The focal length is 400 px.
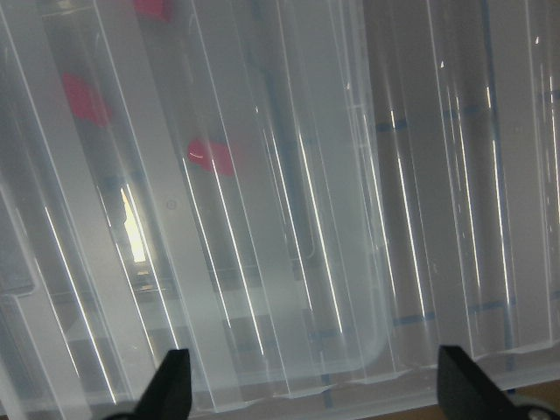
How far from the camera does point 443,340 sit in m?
0.509

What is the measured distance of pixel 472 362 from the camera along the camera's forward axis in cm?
13.1

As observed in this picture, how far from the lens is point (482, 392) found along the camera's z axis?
0.373 ft

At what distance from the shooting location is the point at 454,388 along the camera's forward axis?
13.2 centimetres

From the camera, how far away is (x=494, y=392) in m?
0.113

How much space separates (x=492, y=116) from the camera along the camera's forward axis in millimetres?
449

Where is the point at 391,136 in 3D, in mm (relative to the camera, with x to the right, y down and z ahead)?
(119, -79, 453)

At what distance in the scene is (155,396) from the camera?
113 millimetres

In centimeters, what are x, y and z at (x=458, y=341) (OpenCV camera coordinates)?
(22.0, 17.0, 51.1)

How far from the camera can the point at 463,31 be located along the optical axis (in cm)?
42.7

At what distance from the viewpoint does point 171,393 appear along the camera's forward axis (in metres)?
0.122
